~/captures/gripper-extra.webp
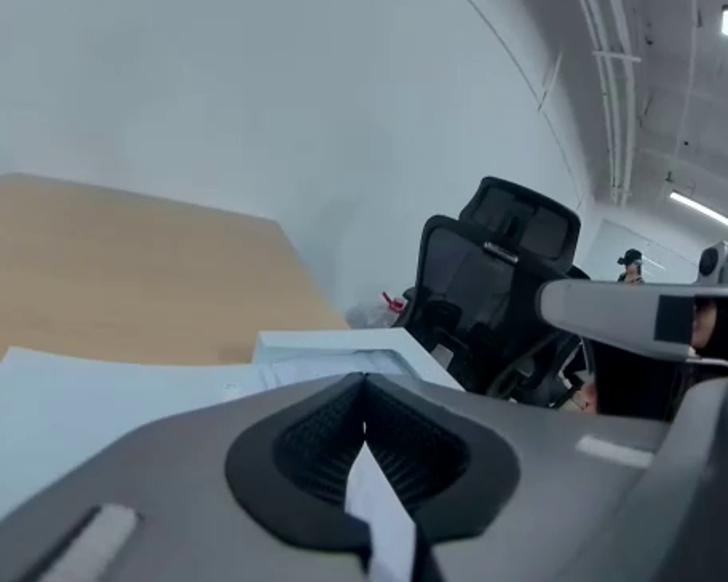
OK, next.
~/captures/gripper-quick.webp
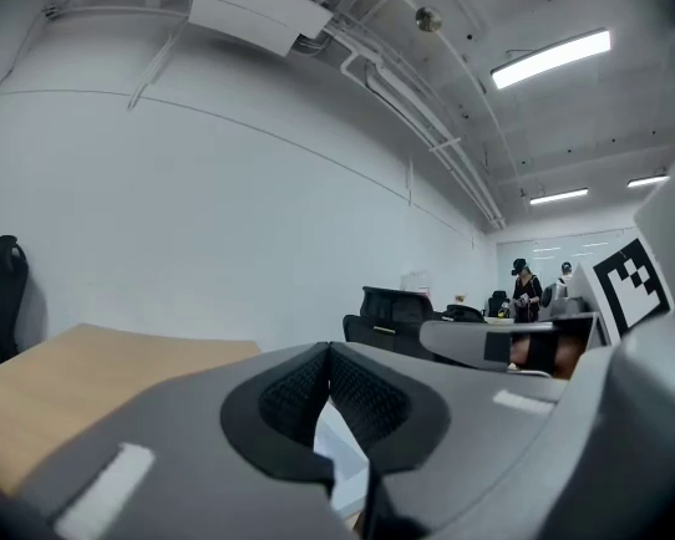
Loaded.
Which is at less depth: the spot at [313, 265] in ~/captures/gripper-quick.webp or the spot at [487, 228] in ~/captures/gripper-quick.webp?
spot at [313, 265] in ~/captures/gripper-quick.webp
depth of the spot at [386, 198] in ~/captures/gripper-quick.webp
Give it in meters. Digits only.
1.768
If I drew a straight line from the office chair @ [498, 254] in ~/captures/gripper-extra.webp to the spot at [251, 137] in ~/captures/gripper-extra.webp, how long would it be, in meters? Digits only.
0.830
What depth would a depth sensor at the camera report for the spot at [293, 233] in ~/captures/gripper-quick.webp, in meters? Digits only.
1.191
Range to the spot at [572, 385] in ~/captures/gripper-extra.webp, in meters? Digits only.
0.981
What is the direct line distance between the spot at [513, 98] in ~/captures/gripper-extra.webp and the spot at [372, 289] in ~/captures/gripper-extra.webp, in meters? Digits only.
1.518
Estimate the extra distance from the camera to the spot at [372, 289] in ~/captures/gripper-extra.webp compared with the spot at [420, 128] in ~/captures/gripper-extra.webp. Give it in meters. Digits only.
0.400
